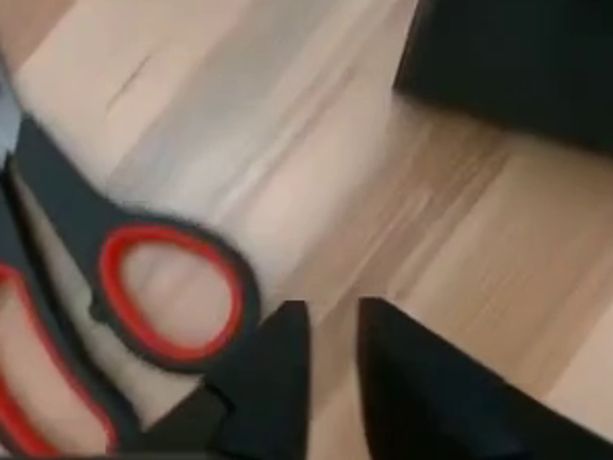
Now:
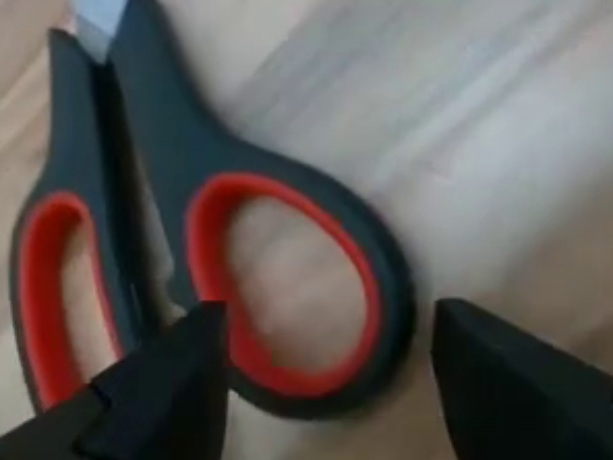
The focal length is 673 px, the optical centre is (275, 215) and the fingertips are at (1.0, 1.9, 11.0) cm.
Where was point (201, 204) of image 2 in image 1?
[108, 253]
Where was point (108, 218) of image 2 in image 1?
[33, 274]
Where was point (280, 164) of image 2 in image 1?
[155, 220]
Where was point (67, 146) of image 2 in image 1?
out of view
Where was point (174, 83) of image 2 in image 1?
[69, 175]
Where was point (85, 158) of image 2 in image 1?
[6, 235]
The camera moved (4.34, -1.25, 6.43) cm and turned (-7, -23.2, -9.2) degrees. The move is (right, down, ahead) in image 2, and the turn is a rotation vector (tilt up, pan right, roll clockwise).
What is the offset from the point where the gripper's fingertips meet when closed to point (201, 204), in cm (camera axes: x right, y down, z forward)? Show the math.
Match in image 1: (108, 253)
Lens distortion: small
Without the rotation = (108, 253) rotated by (7, 23.2, 9.2) degrees = (387, 165)
Disparity in x = 387 - 201 = 186 px
Pixels from centre = 387 - 275 = 112 px
Depth = (focal length · move right - pixels from centre · move ahead) / disparity = (673 · 4.34 - 112 · 6.43) / 186 = (2920.82 - 720.16) / 186 = 2200.66 / 186 = 11.8 cm
Right of the camera = (x - centre x) · depth / focal length = (201 - 275) · 11.8 / 673 = -1.3 cm
Down from the camera = (y - centre y) · depth / focal length = (204 - 215) · 11.8 / 673 = -0.2 cm
Offset = (right, down, depth) - fingertips = (-1.3, -0.2, 11.8) - (1.0, 1.9, 11.0) = (-2.3, -2.1, 0.8) cm
Between the fingers? no
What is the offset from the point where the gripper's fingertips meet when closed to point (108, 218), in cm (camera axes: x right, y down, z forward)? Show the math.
Match in image 1: (33, 274)
Lens distortion: small
Without the rotation = (33, 274) rotated by (7, 23.2, 9.2) degrees = (315, 174)
Disparity in x = 315 - 108 = 207 px
Pixels from centre = 315 - 275 = 40 px
Depth = (focal length · move right - pixels from centre · move ahead) / disparity = (673 · 4.34 - 40 · 6.43) / 207 = (2920.82 - 257.2) / 207 = 2663.62 / 207 = 12.9 cm
Right of the camera = (x - centre x) · depth / focal length = (108 - 275) · 12.9 / 673 = -3.2 cm
Down from the camera = (y - centre y) · depth / focal length = (218 - 215) · 12.9 / 673 = 0.1 cm
Offset = (right, down, depth) - fingertips = (-3.2, 0.1, 12.9) - (1.0, 1.9, 11.0) = (-4.2, -1.8, 1.9) cm
Between the fingers? no
